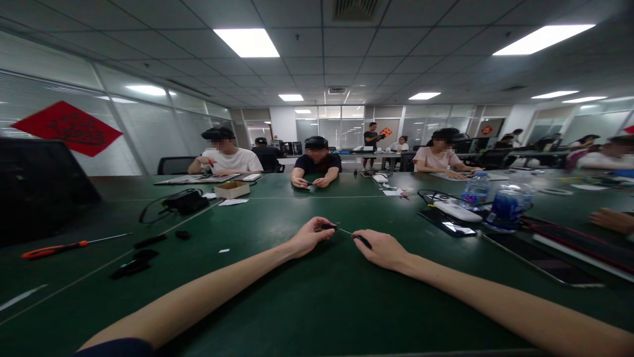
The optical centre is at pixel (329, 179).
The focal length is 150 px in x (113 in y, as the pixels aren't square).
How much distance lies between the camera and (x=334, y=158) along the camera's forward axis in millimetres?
1317

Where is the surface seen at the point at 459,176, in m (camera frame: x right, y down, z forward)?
(0.938, -0.026, 1.109)

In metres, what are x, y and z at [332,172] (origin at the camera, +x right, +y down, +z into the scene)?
(0.025, -0.067, 1.103)

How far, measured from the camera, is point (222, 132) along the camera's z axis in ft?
4.344

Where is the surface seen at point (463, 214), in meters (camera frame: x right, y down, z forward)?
(0.456, 0.159, 0.520)

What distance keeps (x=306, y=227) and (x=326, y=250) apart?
0.086m

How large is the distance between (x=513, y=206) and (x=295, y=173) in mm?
1020

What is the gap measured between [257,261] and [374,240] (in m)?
0.240

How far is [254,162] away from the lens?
1.517m

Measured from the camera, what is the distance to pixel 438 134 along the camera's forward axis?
1.397m

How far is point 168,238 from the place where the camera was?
1.456 ft

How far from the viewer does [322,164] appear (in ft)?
4.171

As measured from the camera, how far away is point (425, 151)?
1.456 m

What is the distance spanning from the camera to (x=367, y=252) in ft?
1.094

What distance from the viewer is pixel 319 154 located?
1243 millimetres
